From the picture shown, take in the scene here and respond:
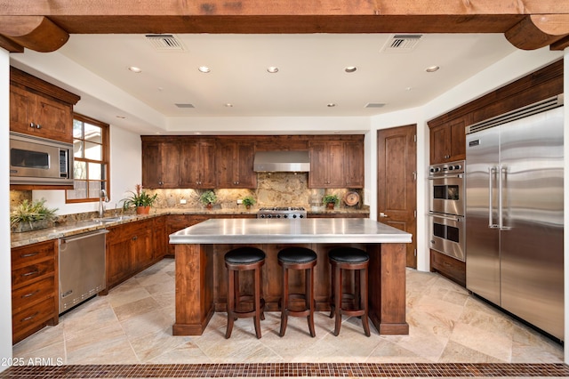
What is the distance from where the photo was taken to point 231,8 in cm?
170

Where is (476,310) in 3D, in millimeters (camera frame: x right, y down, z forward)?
(2152, 1363, 2832)

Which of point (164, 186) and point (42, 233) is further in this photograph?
point (164, 186)

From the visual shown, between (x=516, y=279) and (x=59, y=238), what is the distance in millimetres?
4707

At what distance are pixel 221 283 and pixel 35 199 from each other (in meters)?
2.49

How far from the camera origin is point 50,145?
268 centimetres

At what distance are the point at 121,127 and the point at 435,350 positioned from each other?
551cm

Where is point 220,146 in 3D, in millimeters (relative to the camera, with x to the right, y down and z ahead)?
(-1339, -896, 5238)

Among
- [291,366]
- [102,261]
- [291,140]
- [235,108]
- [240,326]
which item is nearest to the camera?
[291,366]

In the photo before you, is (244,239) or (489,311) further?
(489,311)

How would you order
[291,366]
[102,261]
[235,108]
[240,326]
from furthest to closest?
[235,108] > [102,261] > [240,326] > [291,366]

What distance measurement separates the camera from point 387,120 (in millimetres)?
4496

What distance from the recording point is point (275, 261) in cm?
274

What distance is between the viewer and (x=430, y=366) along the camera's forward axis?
194 centimetres

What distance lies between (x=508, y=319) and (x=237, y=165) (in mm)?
4598

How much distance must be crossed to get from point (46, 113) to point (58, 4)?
1429 mm

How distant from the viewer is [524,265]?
8.17 feet

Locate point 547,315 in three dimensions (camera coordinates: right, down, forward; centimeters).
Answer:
(238, 114, 228)

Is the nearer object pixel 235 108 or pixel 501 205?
pixel 501 205

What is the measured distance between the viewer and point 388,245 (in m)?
2.32

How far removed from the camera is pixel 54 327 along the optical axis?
8.20ft

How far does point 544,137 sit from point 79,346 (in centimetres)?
457

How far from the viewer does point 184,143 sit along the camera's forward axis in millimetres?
5262
